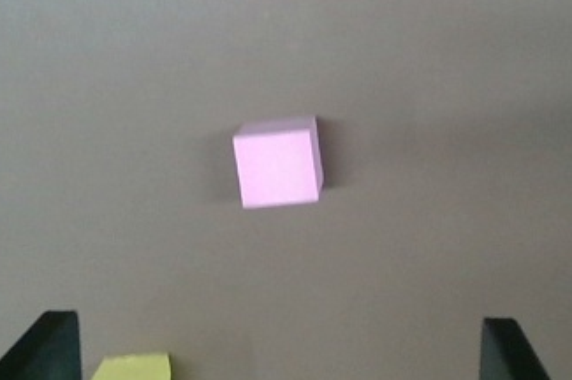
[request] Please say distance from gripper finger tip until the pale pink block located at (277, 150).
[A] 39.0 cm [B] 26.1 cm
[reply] [A]
